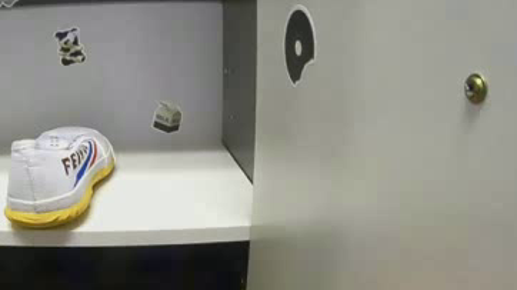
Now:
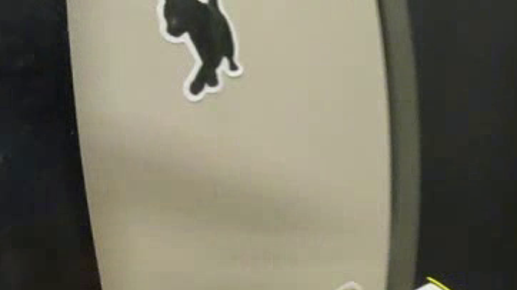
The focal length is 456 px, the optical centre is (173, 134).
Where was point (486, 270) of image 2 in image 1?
hidden
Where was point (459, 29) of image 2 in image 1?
out of view
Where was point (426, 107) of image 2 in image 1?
hidden
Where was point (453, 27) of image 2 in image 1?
out of view
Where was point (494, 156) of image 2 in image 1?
hidden
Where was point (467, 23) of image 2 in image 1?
out of view
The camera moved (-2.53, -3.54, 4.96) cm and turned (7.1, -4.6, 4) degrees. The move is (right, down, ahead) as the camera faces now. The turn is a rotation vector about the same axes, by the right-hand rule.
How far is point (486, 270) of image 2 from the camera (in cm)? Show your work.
In image 1: hidden, so can't triangulate
Depth by eye ≈ 71.2 cm
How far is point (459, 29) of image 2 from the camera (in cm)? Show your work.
In image 1: out of view, so can't triangulate
Depth by eye ≈ 69.8 cm
